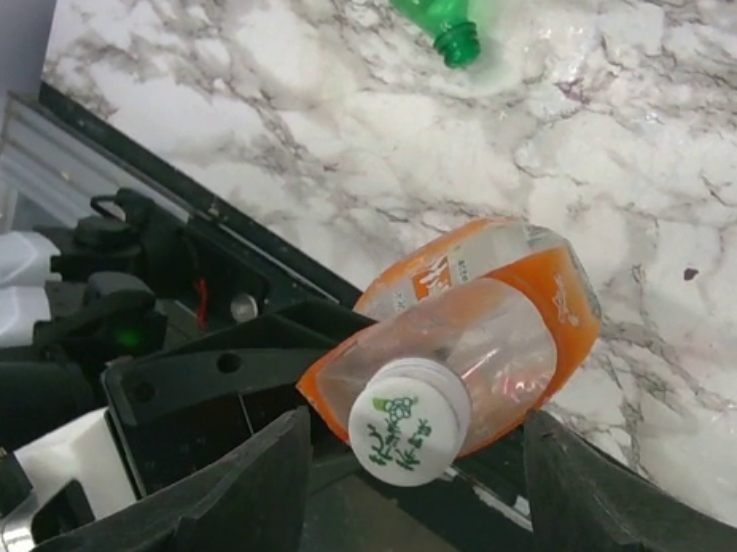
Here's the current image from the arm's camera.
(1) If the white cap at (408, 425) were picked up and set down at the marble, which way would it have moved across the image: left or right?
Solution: right
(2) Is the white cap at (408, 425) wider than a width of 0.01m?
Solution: yep
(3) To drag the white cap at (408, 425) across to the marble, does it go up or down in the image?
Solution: up
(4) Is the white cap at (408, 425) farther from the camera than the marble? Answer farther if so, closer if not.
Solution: closer
